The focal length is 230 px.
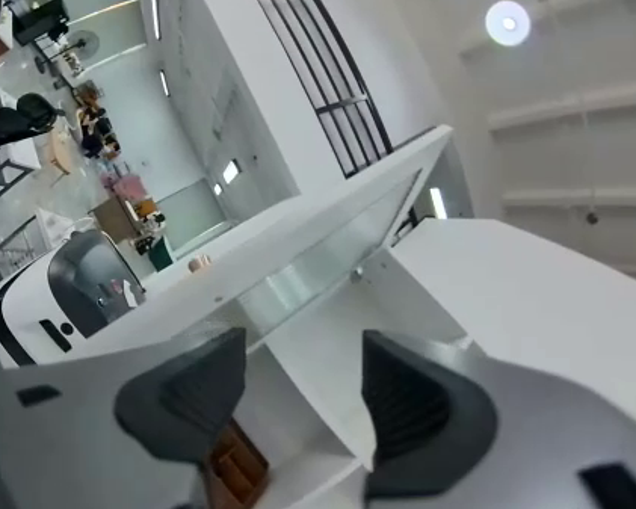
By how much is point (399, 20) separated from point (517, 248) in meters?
3.282

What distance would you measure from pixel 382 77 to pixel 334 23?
0.866m

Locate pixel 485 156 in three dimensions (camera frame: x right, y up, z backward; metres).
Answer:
(3.006, 1.619, -3.307)

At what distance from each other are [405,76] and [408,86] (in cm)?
15.0

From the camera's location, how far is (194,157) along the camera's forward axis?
17.266 feet

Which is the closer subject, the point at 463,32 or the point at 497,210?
the point at 463,32

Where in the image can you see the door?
(319,233)

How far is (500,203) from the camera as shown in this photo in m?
3.807

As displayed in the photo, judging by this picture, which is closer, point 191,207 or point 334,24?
point 334,24

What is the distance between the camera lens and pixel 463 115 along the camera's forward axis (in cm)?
289.0

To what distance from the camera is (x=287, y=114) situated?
156.2 cm

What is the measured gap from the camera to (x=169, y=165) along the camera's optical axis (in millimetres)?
5013

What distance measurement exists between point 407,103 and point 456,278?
7.532ft

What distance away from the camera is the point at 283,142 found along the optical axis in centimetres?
159.7

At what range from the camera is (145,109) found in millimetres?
4259

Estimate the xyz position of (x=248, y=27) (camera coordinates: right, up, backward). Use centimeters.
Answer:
(-55.3, 181.6, -125.1)

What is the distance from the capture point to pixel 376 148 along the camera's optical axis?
89.33 inches

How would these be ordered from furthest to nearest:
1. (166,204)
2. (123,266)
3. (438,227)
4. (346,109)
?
(166,204), (438,227), (346,109), (123,266)
